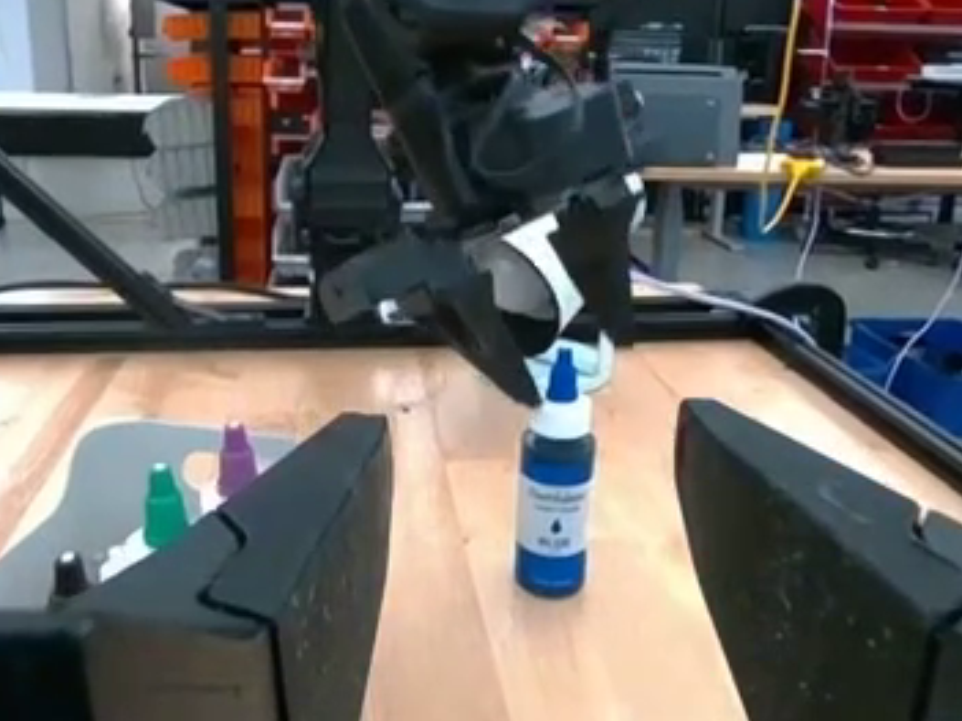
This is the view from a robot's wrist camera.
1. In this image, is the blue food coloring bottle less than 73 cm from the tips of the fingers? Yes or no?
yes
